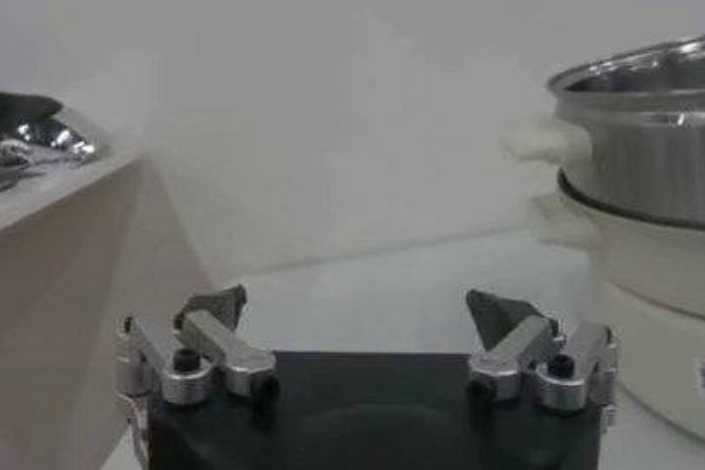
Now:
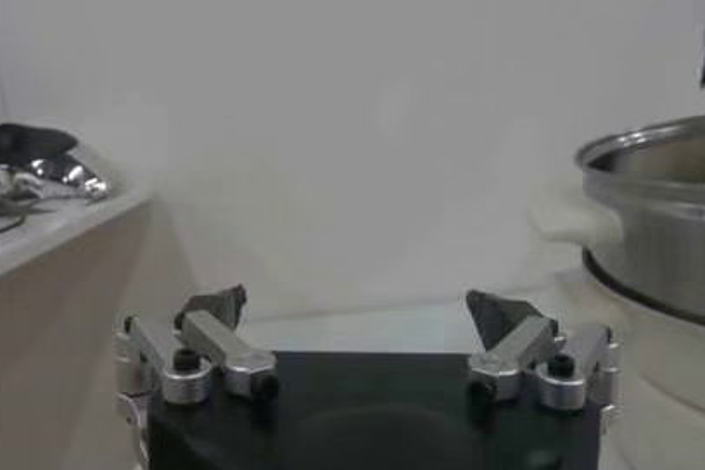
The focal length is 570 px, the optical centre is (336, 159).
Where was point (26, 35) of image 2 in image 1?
[2, 2]
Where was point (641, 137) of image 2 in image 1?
[612, 65]
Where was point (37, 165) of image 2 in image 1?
[23, 130]
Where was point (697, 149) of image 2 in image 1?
[664, 71]
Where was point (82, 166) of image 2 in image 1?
[68, 130]
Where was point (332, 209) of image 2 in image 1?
[319, 160]
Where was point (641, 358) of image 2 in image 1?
[615, 267]
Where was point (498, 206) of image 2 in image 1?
[481, 148]
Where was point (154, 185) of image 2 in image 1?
[142, 146]
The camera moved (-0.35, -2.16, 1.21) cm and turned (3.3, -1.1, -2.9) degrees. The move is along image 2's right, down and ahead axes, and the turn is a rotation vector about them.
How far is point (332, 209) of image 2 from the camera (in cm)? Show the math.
Match in image 1: (319, 160)
Lens distortion: small
With the camera's turn undone = (319, 160) rotated by (-3.3, 1.1, 2.9) degrees = (329, 192)
Shift in y = 192 − 209 = -17 px
Pixels from centre = 192 − 159 = 33 px
Depth = (focal length × move down − pixels from centre × move ahead) ÷ shift = (570 × (-2.16) − 33 × 1.21) ÷ (-17) = (-1231.2 − 39.93) ÷ (-17) = -1271.13 ÷ (-17) = 74.8 cm
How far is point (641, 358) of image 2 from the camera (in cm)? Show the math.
Match in image 1: (615, 267)
Lens distortion: small
With the camera's turn undone = (615, 267) rotated by (-3.3, 1.1, 2.9) degrees = (626, 317)
Shift in y = 317 − 358 = -41 px
Pixels from centre = 317 − 159 = 158 px
Depth = (focal length × move down − pixels from centre × move ahead) ÷ shift = (570 × (-2.16) − 158 × 1.21) ÷ (-41) = (-1231.2 − 191.18) ÷ (-41) = -1422.38 ÷ (-41) = 34.7 cm
